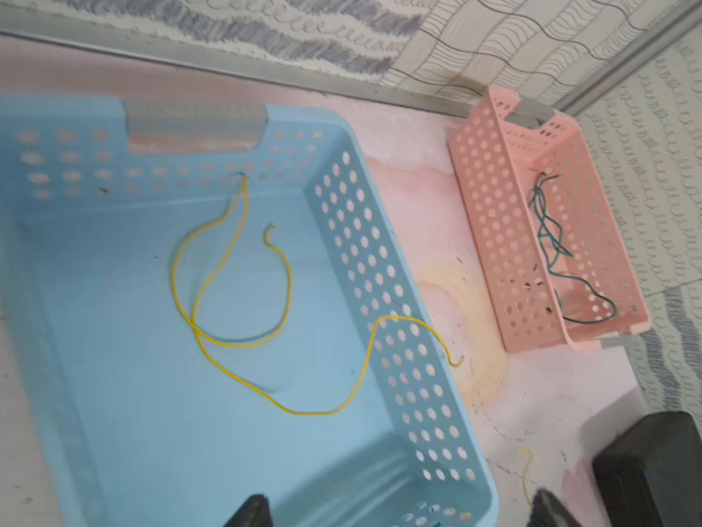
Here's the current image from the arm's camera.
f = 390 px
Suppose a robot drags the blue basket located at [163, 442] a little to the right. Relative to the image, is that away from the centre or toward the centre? toward the centre
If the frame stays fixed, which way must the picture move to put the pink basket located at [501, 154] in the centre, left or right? left
